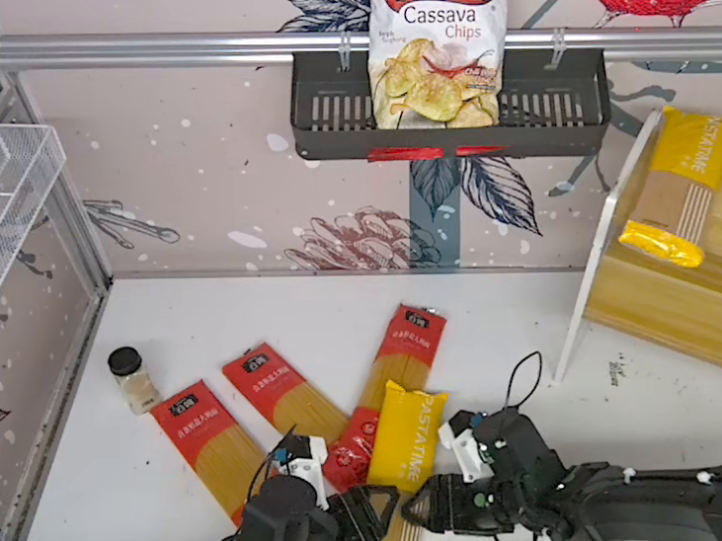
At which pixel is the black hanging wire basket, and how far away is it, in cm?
(554, 103), 96.2 cm
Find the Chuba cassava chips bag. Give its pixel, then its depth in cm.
(436, 41), 87.8 cm
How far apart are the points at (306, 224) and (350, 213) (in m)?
0.077
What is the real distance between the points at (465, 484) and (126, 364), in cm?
49.9
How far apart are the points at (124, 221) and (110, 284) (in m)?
0.125
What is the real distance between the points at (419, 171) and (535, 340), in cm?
32.9
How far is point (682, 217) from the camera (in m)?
0.792
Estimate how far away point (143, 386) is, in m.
1.017
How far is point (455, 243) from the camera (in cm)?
124.5
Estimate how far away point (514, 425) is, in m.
0.751
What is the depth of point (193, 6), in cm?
93.5
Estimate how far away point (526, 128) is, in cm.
107.8
